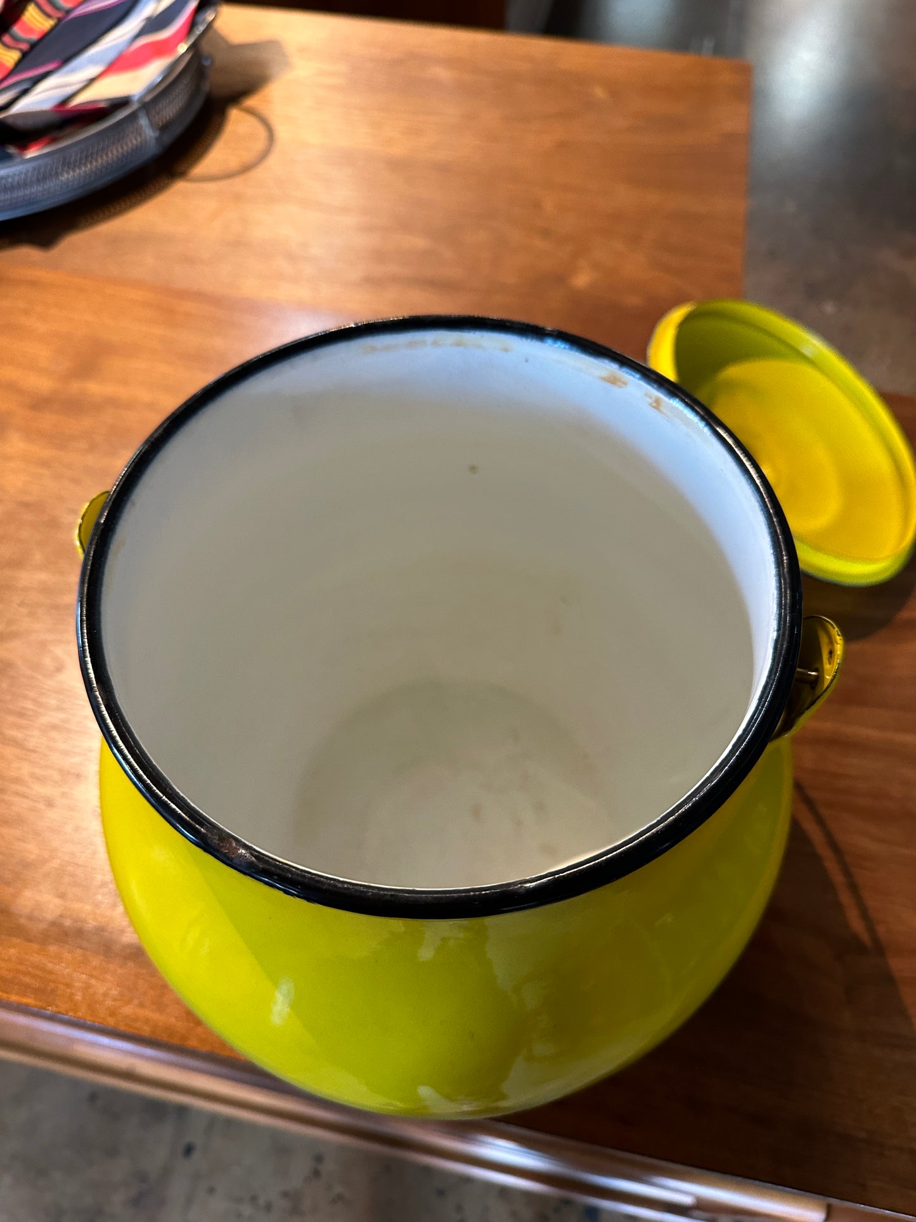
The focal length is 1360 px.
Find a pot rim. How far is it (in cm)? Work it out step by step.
Pixel: (463, 896)
Endpoints: (82, 656), (790, 686)
Span in pixels = √((790 - 82)² + (686 - 656)²) = 709 px
Actual span ≈ 16.9 cm
Distance = focal length × actual span / span in pixels = 1360 × 16.9 / 709 = 32.4 cm
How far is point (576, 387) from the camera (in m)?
0.410
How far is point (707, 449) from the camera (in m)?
0.380
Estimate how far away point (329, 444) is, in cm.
44.1
